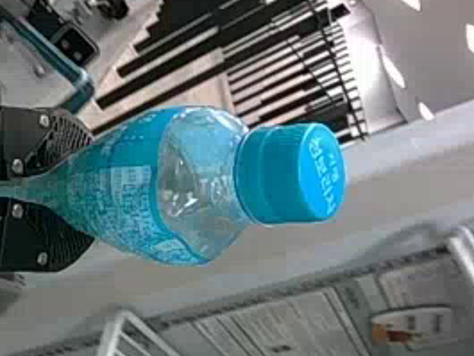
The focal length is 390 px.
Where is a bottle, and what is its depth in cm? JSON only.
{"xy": [183, 178], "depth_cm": 11.7}
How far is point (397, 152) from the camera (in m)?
0.261
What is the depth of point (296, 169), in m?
0.105
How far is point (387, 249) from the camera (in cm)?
30.1
